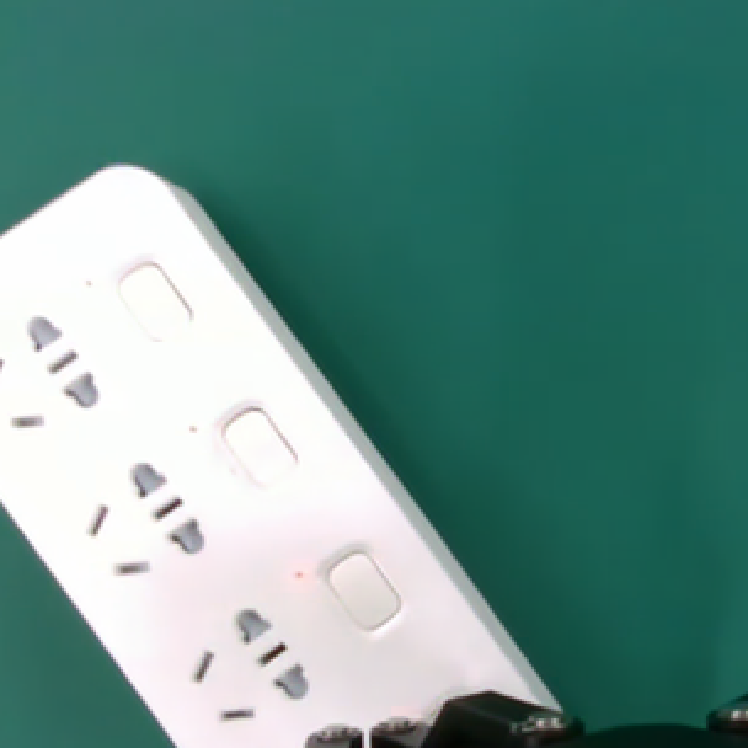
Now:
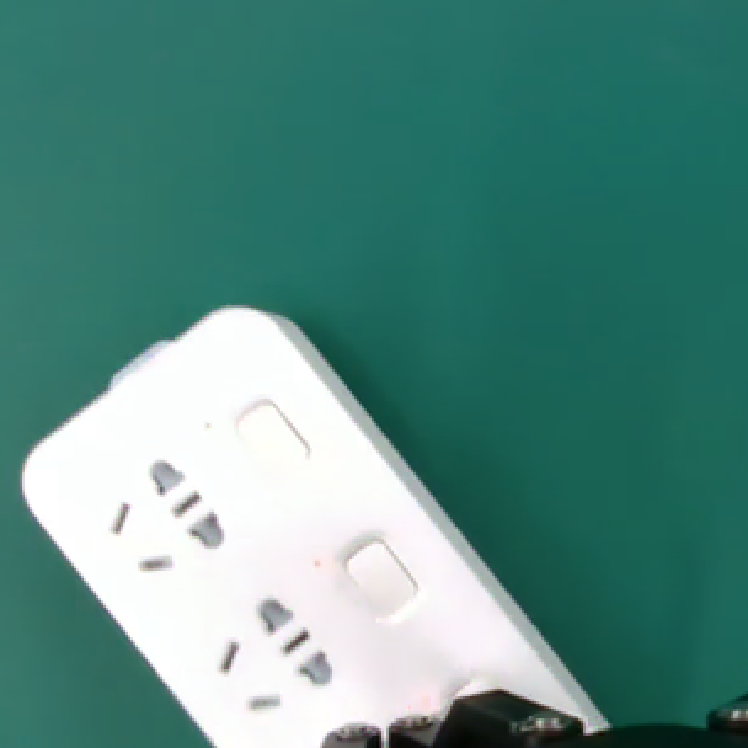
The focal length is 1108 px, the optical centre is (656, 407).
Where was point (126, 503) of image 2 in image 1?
[0, 358]
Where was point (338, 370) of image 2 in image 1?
[232, 244]
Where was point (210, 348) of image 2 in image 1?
[93, 204]
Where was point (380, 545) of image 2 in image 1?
[261, 414]
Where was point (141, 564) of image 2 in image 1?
[13, 421]
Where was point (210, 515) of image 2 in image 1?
[86, 375]
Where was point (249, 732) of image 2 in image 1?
[118, 599]
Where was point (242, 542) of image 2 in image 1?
[118, 405]
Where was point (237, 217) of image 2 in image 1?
[135, 84]
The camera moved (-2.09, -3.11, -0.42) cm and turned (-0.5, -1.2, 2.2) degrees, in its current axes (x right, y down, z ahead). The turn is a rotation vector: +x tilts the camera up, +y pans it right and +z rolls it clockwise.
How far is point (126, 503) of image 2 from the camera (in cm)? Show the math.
Same point in image 1: (0, 358)
Lens distortion: small
Without the rotation = (0, 358) rotated by (0.5, 1.2, -2.2) degrees = (29, 373)
Parallax in y = 373 - 503 = -130 px
Pixels from centre = 373 - 407 = -34 px
Depth = (focal length · move down - pixels from centre · move ahead) / parallax = (1108 · (-3.11) - (-34) · (-0.42)) / (-130) = (-3445.88 - 14.28) / (-130) = -3460.16 / (-130) = 26.6 cm
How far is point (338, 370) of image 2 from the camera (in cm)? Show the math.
Same point in image 1: (232, 244)
Lens distortion: small
Without the rotation = (232, 244) rotated by (0.5, 1.2, -2.2) degrees = (252, 251)
Parallax in y = 251 - 370 = -119 px
Pixels from centre = 251 - 407 = -156 px
Depth = (focal length · move down - pixels from centre · move ahead) / parallax = (1108 · (-3.11) - (-156) · (-0.42)) / (-119) = (-3445.88 - 65.52) / (-119) = -3511.4 / (-119) = 29.5 cm
